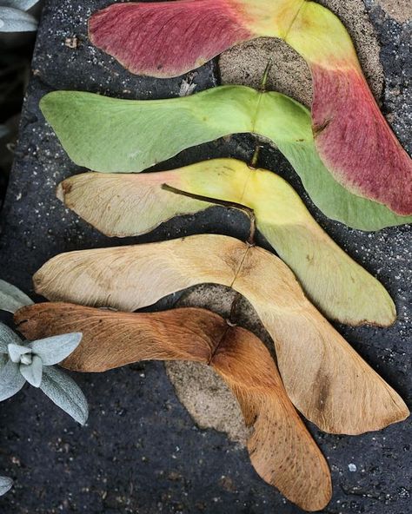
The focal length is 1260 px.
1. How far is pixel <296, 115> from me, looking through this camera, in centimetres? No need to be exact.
approximately 24 centimetres
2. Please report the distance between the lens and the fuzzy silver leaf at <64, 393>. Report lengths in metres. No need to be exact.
approximately 0.25 metres
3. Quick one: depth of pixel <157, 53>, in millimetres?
approximately 241 millimetres
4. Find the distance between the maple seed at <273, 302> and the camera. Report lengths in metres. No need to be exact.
approximately 0.25 metres
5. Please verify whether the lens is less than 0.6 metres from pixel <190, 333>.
yes
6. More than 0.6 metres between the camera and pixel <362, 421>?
no
